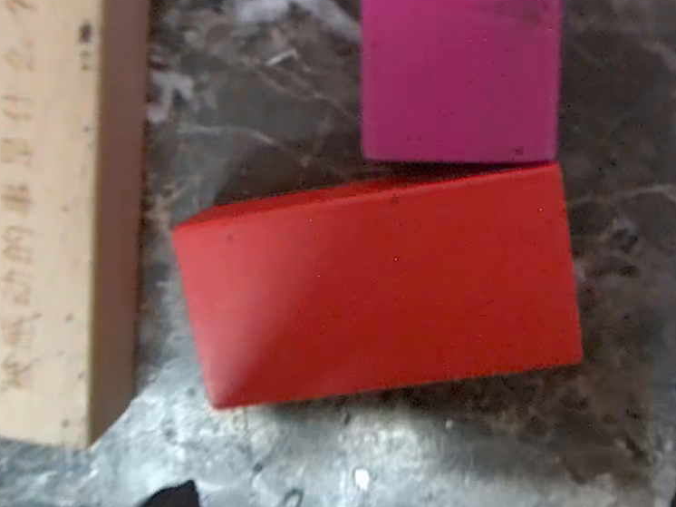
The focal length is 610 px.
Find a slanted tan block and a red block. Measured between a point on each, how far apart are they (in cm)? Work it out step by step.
Slanted tan block: pixel (40, 7), depth: about 9.1 cm
Red block: pixel (384, 283), depth: about 9.4 cm
Difference in the image plane: about 6.4 cm
Depth difference = 9.4 - 9.1 = 0.3 cm
Straight-line distance = sqrt(difference in the image plane^2 + depth difference^2) = sqrt(6.4^2 + 0.3^2) = 6.4 cm
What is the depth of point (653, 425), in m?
0.110
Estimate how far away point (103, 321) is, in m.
0.102
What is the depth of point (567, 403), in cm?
11.1
